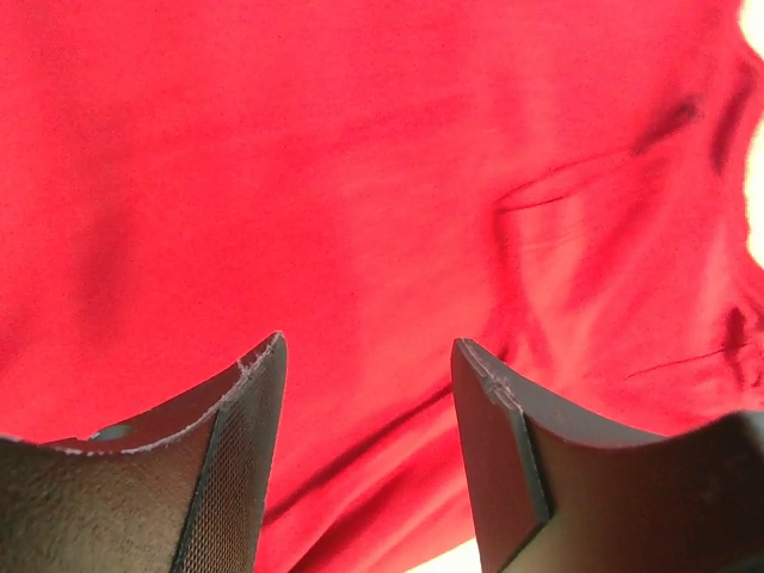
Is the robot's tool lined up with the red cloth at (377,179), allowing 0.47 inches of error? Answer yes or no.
No

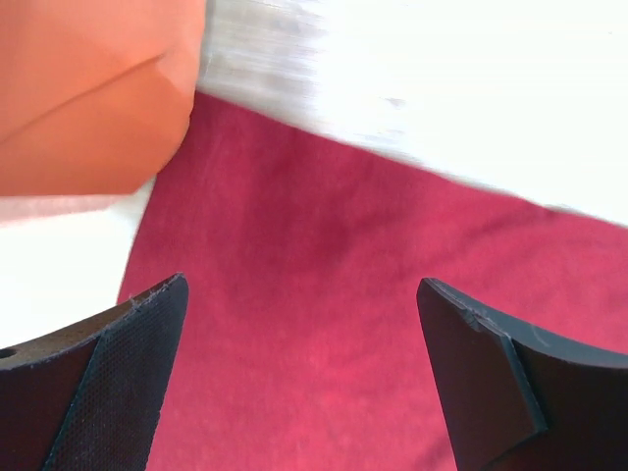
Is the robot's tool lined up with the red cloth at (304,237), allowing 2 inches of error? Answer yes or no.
Yes

